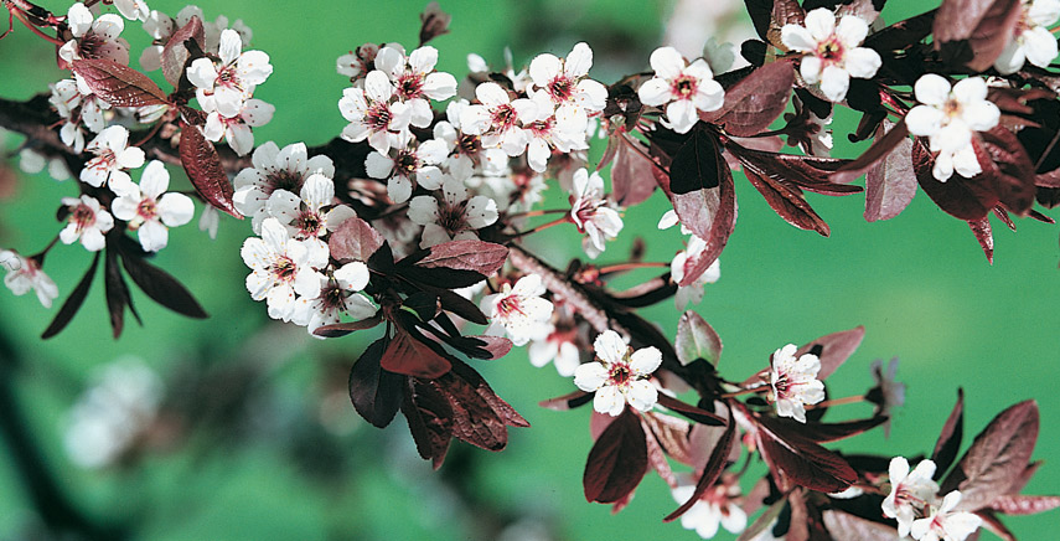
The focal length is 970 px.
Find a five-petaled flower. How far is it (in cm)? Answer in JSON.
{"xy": [951, 122], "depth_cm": 18.9}
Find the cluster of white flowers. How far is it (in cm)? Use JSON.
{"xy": [296, 238], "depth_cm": 21.6}
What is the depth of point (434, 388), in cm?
22.0
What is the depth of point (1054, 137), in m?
0.199
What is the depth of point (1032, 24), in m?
0.192
